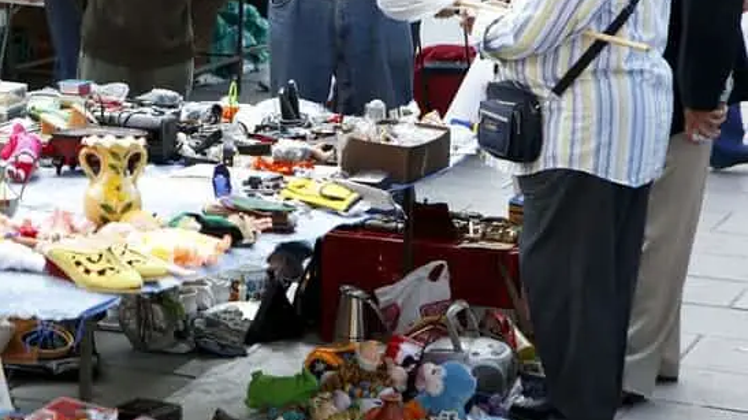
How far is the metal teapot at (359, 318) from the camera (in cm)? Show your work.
Opposite edges: (351, 285), (351, 343)
Real span ≈ 18.8 cm
Apparent span = 343 − 285 = 58 px
Focal length ≈ 3090 px
Depth = focal length × real span ÷ apparent span = 3090 × 18.8 ÷ 58 = 1001.6 cm
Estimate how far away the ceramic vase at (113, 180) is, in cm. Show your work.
Opposite edges: (101, 134), (101, 227)
Real span ≈ 23.6 cm
Apparent span = 227 − 134 = 93 px
Depth = focal length × real span ÷ apparent span = 3090 × 23.6 ÷ 93 = 784.1 cm
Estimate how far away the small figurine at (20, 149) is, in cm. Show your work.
Opposite edges: (20, 122), (20, 183)
Real span ≈ 17.3 cm
Apparent span = 183 − 122 = 61 px
Depth = focal length × real span ÷ apparent span = 3090 × 17.3 ÷ 61 = 876.3 cm
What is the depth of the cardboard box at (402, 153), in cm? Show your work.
Opposite edges: (340, 152), (450, 157)
Real span ≈ 31.5 cm
Apparent span = √((450 − 340)² + (157 − 152)²) = 110 px
Depth = focal length × real span ÷ apparent span = 3090 × 31.5 ÷ 110 = 884.9 cm
